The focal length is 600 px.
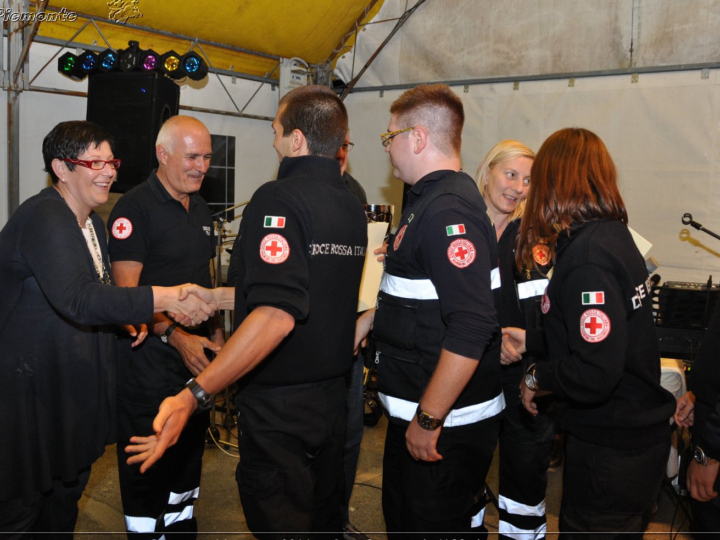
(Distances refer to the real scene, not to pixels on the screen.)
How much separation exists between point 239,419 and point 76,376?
2.19 feet

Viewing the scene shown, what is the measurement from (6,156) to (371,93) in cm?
404

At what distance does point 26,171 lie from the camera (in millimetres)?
5382

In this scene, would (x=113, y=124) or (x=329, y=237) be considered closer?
(x=329, y=237)

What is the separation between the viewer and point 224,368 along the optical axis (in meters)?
1.77

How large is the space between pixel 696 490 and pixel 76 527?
9.91 feet

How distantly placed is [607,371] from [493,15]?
553 cm

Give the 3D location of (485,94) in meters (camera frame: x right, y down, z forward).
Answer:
(1.35, -1.89, 6.46)

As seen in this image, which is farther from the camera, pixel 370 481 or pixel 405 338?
pixel 370 481

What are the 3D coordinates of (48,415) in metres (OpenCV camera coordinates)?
(-1.13, 0.53, 2.16)

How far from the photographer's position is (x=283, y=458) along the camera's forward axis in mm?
1939

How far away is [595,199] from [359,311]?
1340 mm

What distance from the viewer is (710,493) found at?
6.84 ft

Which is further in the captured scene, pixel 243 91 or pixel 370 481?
pixel 243 91

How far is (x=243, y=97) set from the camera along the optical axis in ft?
23.1

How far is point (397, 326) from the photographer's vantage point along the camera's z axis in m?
2.04

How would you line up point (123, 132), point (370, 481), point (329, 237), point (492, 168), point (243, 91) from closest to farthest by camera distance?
point (329, 237), point (492, 168), point (370, 481), point (123, 132), point (243, 91)

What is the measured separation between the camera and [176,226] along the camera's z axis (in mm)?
2844

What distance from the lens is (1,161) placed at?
5227 mm

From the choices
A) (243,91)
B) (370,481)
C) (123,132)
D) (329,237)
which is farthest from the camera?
(243,91)

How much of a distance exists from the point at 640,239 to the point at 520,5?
3.83 m

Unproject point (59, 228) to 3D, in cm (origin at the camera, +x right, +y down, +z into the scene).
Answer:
(-106, -15, 209)

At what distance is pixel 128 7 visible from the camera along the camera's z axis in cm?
546
